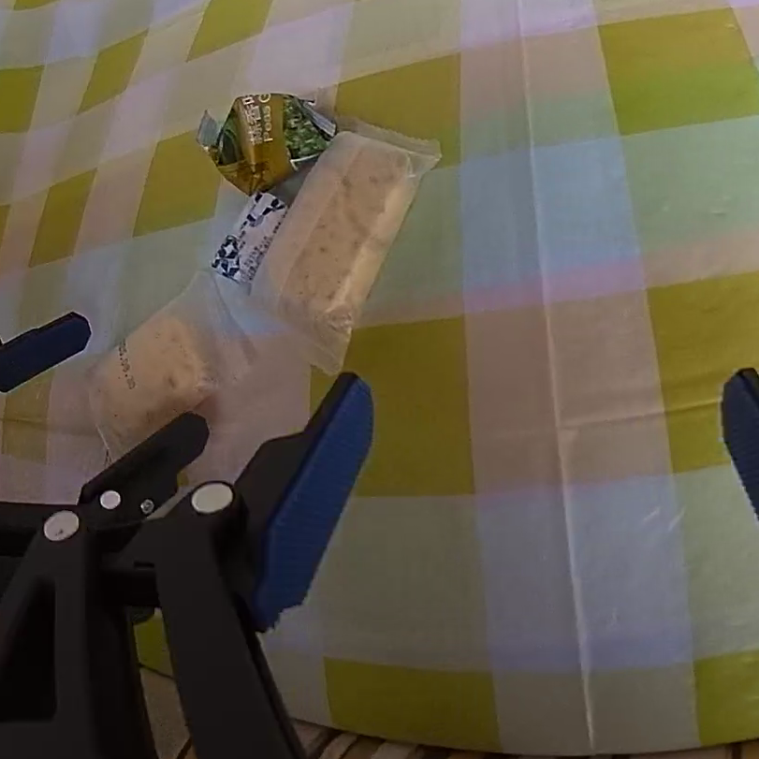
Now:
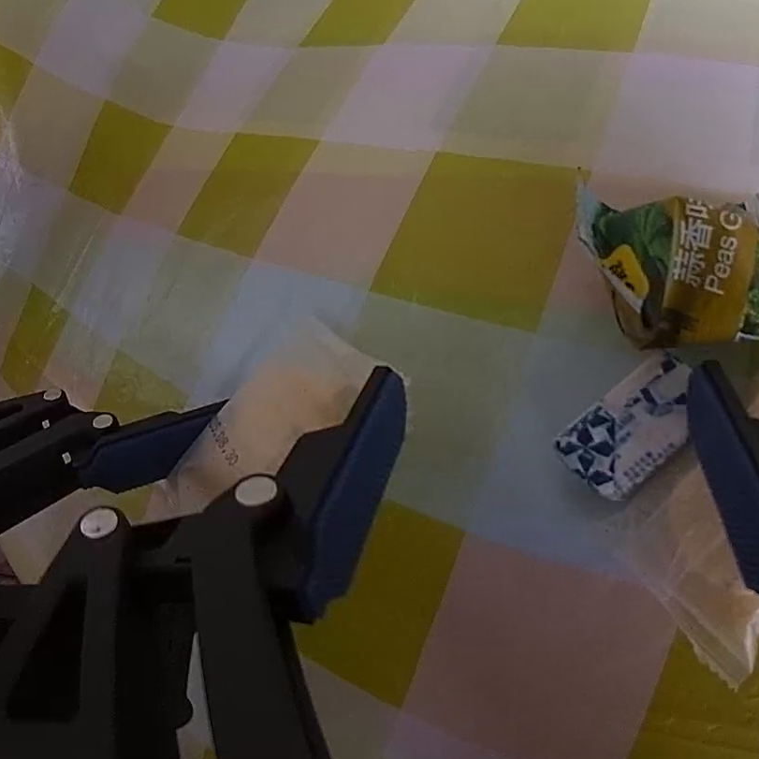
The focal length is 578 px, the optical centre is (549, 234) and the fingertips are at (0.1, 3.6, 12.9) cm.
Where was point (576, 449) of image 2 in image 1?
[219, 261]
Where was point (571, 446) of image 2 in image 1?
[217, 261]
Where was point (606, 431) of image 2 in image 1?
[232, 246]
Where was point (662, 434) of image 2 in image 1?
[260, 234]
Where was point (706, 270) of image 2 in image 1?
[262, 131]
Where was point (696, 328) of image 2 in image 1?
[268, 167]
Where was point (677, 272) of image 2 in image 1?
[252, 140]
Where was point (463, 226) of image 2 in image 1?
[174, 176]
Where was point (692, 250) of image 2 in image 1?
[254, 124]
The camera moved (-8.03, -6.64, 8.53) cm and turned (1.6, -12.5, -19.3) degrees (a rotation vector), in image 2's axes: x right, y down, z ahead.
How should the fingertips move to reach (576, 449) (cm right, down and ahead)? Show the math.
Same point in image 1: (219, 261)
Lens distortion: too large to triangulate
Estimated depth ≈ 12.2 cm
Right of the camera ≈ 0.6 cm
Down from the camera ≈ 4.8 cm
Offset = (right, down, depth) - fingertips = (0.6, 4.8, 12.2) - (0.1, 3.6, 12.9) = (0.5, 1.2, -0.7) cm
If I closed now, would that point be between the fingertips? yes
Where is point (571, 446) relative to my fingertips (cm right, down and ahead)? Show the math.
Same point in image 1: (217, 261)
Lens distortion: too large to triangulate
Estimated depth ≈ 12.3 cm
Right of the camera ≈ 0.5 cm
Down from the camera ≈ 4.7 cm
Offset = (right, down, depth) - fingertips = (0.5, 4.7, 12.3) - (0.1, 3.6, 12.9) = (0.4, 1.1, -0.6) cm
If I closed now, would that point be between the fingertips? yes
